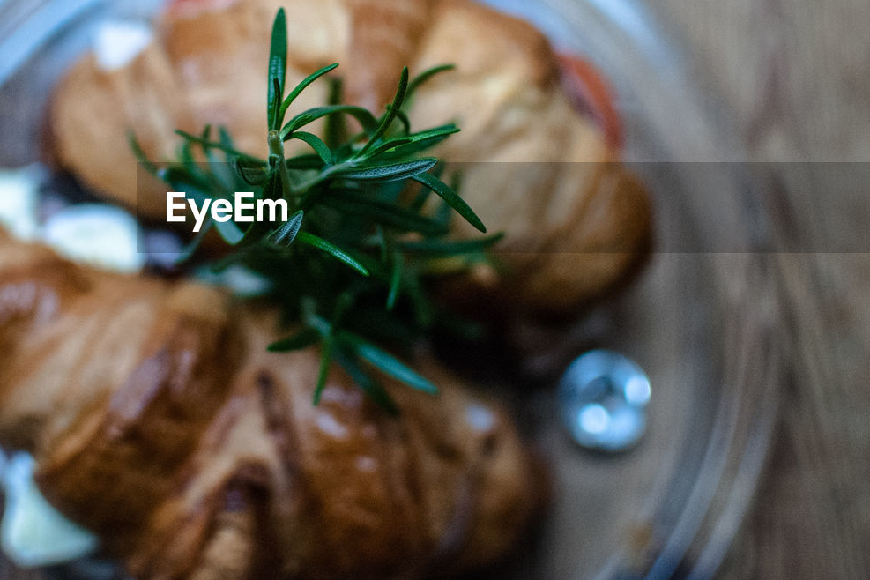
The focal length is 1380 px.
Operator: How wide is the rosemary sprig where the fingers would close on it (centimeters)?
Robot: 5.1 cm
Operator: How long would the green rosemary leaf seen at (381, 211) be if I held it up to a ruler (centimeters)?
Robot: 2.3 cm
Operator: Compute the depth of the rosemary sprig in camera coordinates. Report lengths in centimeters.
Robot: 25.6 cm
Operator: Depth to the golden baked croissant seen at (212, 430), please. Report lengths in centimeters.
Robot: 28.3 cm
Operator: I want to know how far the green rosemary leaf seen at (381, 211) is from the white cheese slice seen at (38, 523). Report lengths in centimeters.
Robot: 11.9 cm
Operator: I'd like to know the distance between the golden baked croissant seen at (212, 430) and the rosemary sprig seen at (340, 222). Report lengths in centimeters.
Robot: 5.7 cm
